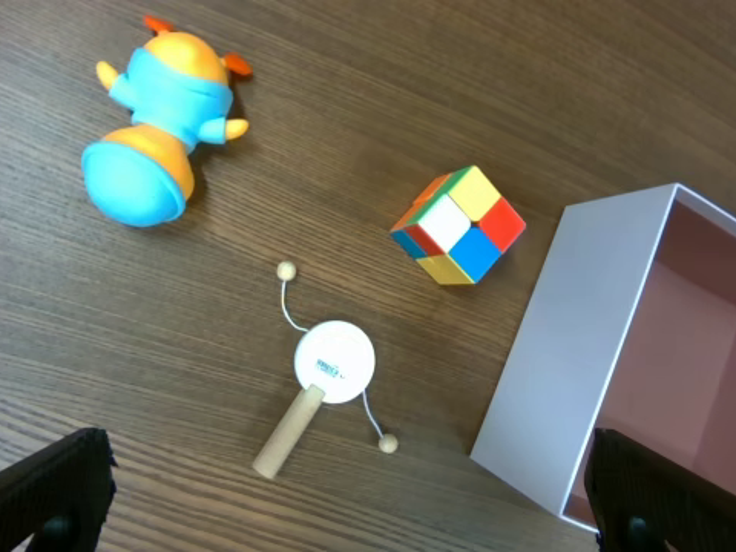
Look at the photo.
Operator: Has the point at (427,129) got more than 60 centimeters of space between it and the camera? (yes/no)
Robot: no
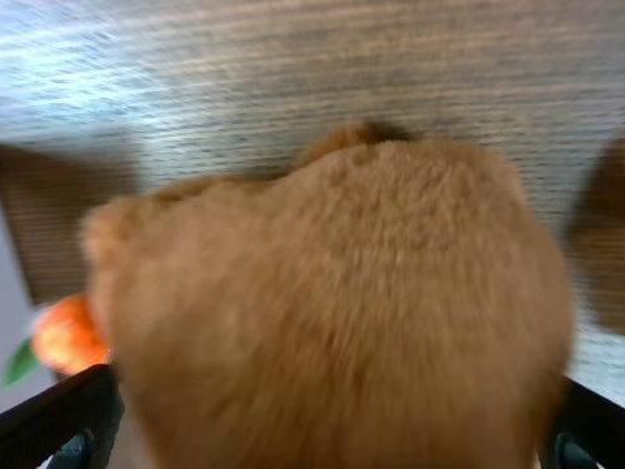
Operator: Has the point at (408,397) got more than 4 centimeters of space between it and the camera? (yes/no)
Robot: yes
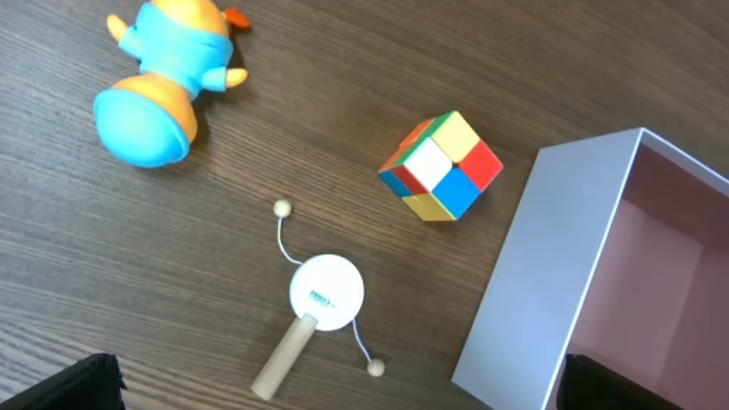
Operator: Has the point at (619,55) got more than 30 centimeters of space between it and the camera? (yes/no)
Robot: yes
